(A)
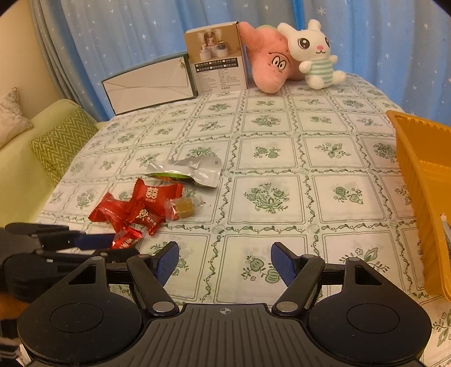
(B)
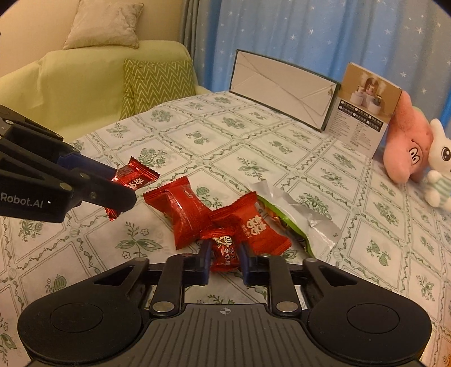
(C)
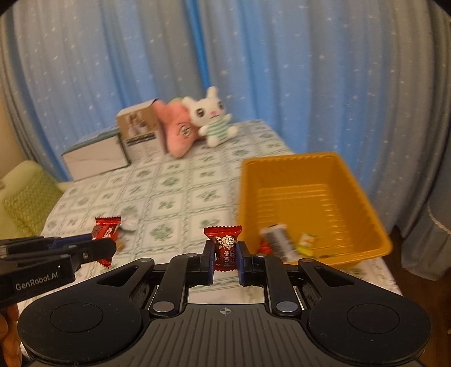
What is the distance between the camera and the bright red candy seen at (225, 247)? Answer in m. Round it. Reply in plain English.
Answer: The depth is 0.13 m.
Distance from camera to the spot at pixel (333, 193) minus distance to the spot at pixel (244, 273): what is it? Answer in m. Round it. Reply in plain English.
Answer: Around 0.30 m, I think.
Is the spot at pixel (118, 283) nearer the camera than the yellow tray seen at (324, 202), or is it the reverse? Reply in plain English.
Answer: The spot at pixel (118, 283) is closer.
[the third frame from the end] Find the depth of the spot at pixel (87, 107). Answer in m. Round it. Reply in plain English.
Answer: That's 1.12 m.
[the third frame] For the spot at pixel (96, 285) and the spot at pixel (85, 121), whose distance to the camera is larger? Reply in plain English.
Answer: The spot at pixel (85, 121) is further.
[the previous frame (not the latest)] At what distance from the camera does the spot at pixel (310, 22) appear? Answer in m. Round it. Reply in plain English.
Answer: It's roughly 0.56 m from the lens.
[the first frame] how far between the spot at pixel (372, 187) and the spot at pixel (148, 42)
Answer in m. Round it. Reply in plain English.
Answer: Best guess: 0.97 m.
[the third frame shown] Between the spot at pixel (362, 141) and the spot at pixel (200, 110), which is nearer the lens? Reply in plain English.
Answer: The spot at pixel (200, 110) is in front.
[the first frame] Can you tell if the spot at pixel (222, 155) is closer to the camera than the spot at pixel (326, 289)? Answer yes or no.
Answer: No.
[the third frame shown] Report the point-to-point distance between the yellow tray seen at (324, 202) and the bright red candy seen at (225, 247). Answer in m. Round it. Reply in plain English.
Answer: About 0.33 m.
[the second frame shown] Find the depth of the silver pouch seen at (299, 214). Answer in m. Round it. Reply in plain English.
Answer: 0.20 m from the camera.
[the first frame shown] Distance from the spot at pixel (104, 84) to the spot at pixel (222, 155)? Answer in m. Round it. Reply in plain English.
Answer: That's roughly 0.47 m.
